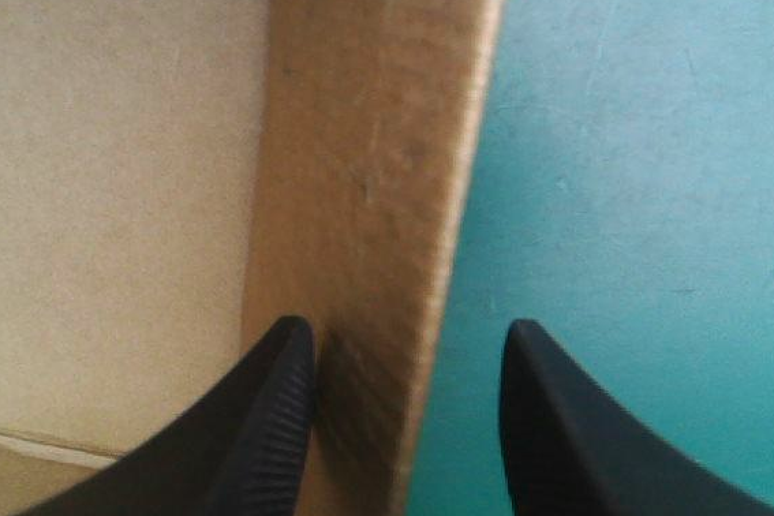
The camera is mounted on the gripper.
- Please report the left/right offset of the box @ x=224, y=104 from the gripper. In centimeters, please. Roughly is fine. Digits only. Positive means left.
= 5
- Is my end effector aligned on the teal-green cover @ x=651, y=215 inside 3 cm? Write 1 for yes and 0 for no.
= 0
- After going 3.7 cm forward, am I still short of the box? Write 1 for yes and 0 for no.
= 1
